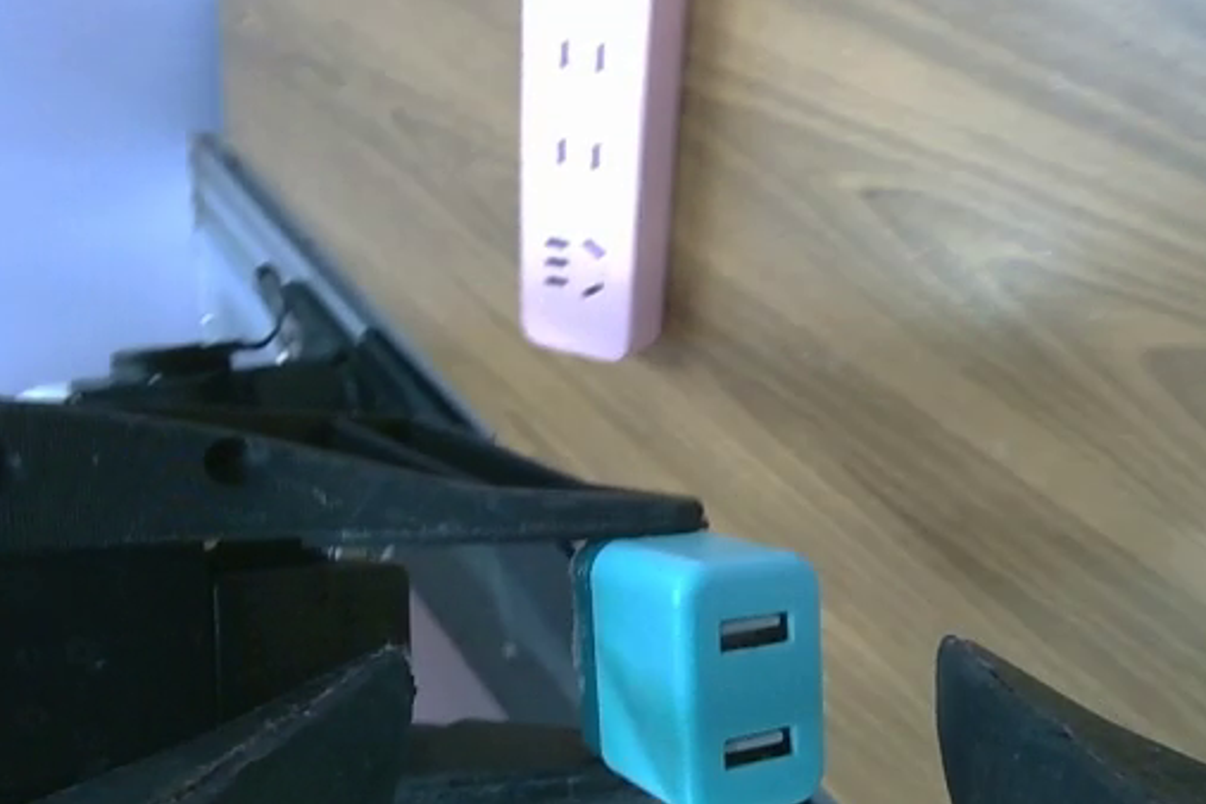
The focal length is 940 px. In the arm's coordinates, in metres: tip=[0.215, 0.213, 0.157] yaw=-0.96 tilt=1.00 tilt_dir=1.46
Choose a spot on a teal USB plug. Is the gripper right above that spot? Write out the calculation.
Teal USB plug: at (695, 622)
Where the gripper would land: (671, 661)
Error right in the image ≈ 0.006 m
Error up in the image ≈ 0.009 m
Image right, in the arm's axes = (cos(yaw), sin(yaw)) = (cos(-0.96), sin(-0.96)) = (0.574, -0.819)
Image up, in the arm's axes = (-sin(yaw), cos(yaw)) = (0.819, 0.574)
Move = error right × image right + error up × image up = 0.006 × (0.574, -0.819) + 0.009 × (0.819, 0.574) = (0.011, 0.000) m
New position = tip + move = (0.215, 0.213) + (0.011, 0.000) = (0.226, 0.213) m
Distance to move = √(0.011² + 0.000²) = 0.011 m
Lined up (within 0.02 m)? 0.011 < 0.02, so yes
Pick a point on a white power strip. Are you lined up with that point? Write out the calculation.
White power strip: at (600, 44)
Where the gripper would land: (671, 661)
Error right in the image ≈ -0.143 m
Error up in the image ≈ 0.123 m
Image right, in the arm's axes = (cos(yaw), sin(yaw)) = (cos(-0.96), sin(-0.96)) = (0.574, -0.819)
Image up, in the arm's axes = (-sin(yaw), cos(yaw)) = (0.819, 0.574)
Move = error right × image right + error up × image up = -0.143 × (0.574, -0.819) + 0.123 × (0.819, 0.574) = (0.019, 0.188) m
New position = tip + move = (0.215, 0.213) + (0.019, 0.188) = (0.234, 0.401) m
Distance to move = √(0.019² + 0.188²) = 0.189 m
Lined up (within 0.02 m)? 0.189 ≥ 0.02, so no
